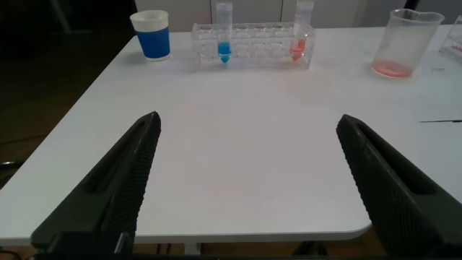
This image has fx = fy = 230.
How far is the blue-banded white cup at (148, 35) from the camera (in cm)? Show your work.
Physical size ~ 6.4 cm
Endpoints: (137, 36), (168, 34)
Size in the image = sqrt((168 - 137)**2 + (36 - 34)**2) = 31 px
Depth = focal length * physical size / size in the image = 230 * 6.4 / 31 = 47.5 cm
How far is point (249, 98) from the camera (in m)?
0.404
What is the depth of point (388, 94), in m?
0.403
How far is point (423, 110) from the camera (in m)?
0.367
